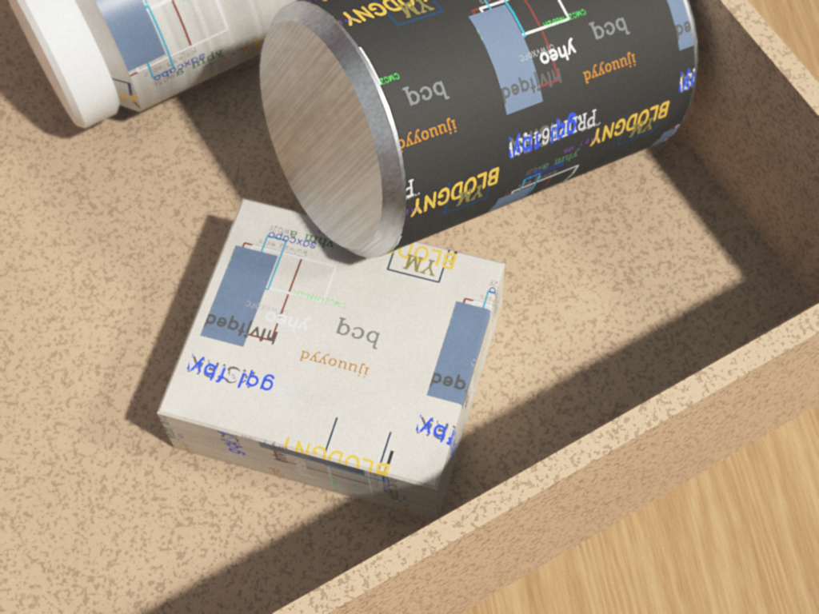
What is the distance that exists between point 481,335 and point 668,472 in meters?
0.065

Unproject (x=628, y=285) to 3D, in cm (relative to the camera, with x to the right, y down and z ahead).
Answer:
(6.8, -0.7, 44.4)

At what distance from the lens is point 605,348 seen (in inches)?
17.10

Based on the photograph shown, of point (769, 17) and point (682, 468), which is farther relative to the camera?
point (769, 17)

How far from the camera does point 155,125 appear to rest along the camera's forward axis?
1.558 feet

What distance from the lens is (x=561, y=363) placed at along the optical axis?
433mm

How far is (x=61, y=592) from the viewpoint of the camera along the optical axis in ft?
1.332

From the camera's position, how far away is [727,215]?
17.86 inches

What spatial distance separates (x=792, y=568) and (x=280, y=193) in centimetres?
19.7

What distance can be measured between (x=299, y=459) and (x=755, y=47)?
0.565ft

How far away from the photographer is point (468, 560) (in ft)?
1.174

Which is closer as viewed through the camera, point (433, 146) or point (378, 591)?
point (378, 591)

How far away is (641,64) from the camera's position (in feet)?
1.306

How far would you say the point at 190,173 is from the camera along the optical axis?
0.466 meters

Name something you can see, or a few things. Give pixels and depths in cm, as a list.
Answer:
- box [334,360]: 40.3 cm

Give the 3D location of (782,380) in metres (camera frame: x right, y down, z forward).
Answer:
(0.099, 0.019, 0.378)

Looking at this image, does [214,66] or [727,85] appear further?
[214,66]

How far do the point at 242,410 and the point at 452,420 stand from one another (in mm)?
59
